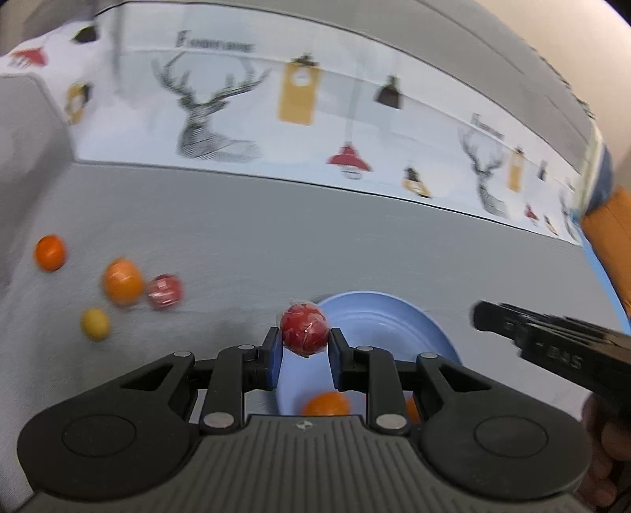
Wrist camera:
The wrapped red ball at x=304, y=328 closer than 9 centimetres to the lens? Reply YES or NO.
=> NO
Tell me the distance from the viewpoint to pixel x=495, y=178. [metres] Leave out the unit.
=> 0.618
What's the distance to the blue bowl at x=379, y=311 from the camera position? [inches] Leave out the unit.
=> 11.8
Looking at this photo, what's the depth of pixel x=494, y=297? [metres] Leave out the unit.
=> 0.402
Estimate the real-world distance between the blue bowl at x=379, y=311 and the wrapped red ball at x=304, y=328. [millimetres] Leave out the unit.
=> 173
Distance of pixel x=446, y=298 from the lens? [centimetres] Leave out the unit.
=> 36.6
